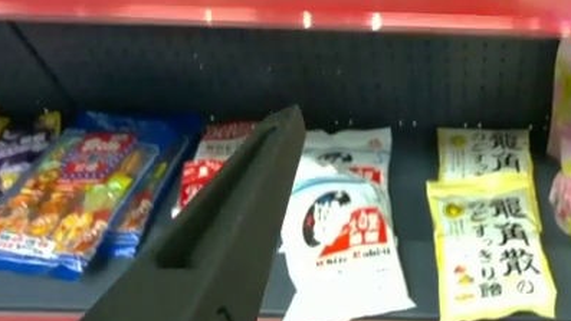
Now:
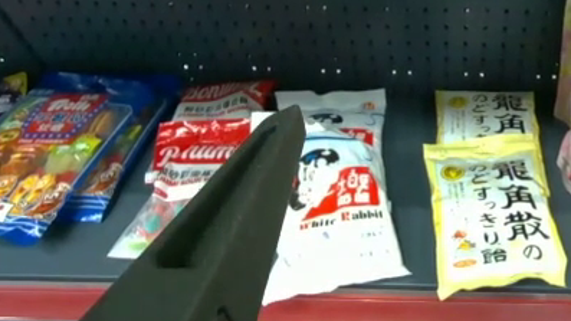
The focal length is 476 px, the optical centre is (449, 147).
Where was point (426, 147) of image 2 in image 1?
[429, 184]
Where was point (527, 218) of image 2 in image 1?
[520, 254]
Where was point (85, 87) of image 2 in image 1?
[114, 126]
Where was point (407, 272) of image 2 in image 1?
[413, 305]
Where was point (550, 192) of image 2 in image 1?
[542, 227]
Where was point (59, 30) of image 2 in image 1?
[91, 75]
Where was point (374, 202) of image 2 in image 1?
[382, 240]
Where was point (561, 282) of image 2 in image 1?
[551, 314]
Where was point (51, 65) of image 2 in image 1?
[81, 105]
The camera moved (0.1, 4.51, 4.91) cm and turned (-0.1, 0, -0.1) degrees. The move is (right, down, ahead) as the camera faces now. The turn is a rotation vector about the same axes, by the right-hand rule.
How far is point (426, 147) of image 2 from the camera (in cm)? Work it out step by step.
Same point in image 1: (429, 184)
Lens distortion: small
Corrected for the turn = (429, 184) rotated by (0.1, 0, 0.1) degrees = (429, 183)
Shift in y = 183 − 147 = 36 px
Pixels from centre = 183 − 147 = 36 px
Depth = (focal length × move down − pixels from centre × move ahead) / shift = (476 × 4.51 − 36 × 4.91) / 36 = (2146.76 − 176.76) / 36 = 1970 / 36 = 54.7 cm
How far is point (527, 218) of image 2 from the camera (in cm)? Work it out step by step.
Same point in image 1: (520, 254)
Lens distortion: small
Corrected for the turn = (520, 254) rotated by (0.1, 0, 0.1) degrees = (520, 253)
Shift in y = 253 − 218 = 35 px
Pixels from centre = 253 − 147 = 106 px
Depth = (focal length × move down − pixels from centre × move ahead) / shift = (476 × 4.51 − 106 × 4.91) / 35 = (2146.76 − 520.46) / 35 = 1626.3 / 35 = 46.5 cm
